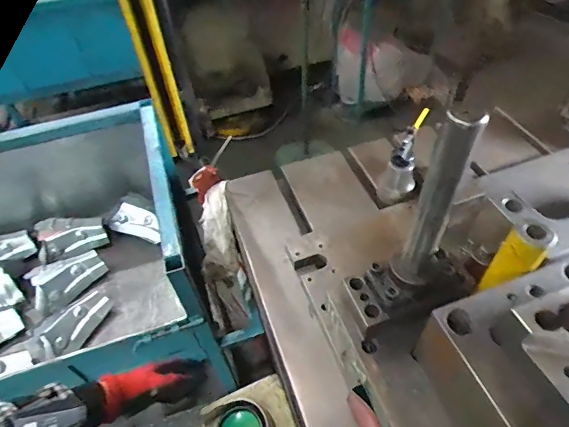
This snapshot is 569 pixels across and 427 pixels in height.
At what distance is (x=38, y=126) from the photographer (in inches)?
42.69

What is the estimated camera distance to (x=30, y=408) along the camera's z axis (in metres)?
0.417

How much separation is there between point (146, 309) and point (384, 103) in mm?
2188

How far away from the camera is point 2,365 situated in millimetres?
1013

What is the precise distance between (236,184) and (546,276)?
0.606 meters

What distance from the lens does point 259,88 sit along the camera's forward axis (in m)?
2.682

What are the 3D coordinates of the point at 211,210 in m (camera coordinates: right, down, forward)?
(-0.163, -0.006, 0.887)

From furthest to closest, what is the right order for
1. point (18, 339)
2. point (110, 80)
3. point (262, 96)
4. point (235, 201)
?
point (262, 96) → point (110, 80) → point (18, 339) → point (235, 201)

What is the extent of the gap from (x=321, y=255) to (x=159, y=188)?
1.939ft

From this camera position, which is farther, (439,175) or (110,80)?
(110,80)

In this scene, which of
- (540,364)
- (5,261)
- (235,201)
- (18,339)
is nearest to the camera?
(540,364)

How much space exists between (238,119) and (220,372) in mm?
1897

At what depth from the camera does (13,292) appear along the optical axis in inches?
45.95

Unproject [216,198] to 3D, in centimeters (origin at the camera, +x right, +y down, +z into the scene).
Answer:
(-14.9, -3.2, 86.7)

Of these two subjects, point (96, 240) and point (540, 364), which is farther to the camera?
point (96, 240)

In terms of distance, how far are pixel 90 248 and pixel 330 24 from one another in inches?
76.64

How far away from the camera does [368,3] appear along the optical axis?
2.546 metres

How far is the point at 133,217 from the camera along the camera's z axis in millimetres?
1289

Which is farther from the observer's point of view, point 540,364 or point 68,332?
point 68,332

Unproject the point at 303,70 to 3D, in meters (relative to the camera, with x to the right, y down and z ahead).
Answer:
(0.130, -0.964, 2.660)

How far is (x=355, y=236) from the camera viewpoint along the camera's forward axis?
28.83 inches

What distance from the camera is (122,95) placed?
2.222 metres

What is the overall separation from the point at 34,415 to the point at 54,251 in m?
0.972
